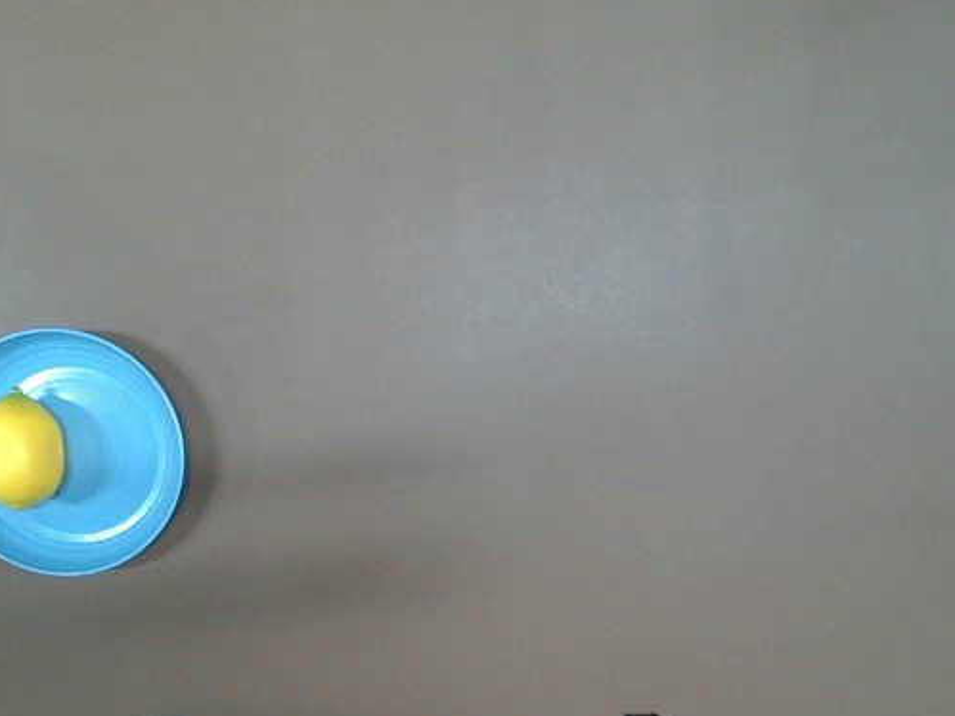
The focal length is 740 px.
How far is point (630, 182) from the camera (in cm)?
58.1
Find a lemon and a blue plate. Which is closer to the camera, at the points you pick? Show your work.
Lemon: at (16, 448), depth ≈ 54.2 cm
Blue plate: at (113, 502), depth ≈ 60.6 cm
Compare the depths: 54.2 < 60.6
Closer to the camera: lemon
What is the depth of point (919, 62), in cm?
57.0
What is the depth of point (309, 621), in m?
0.631
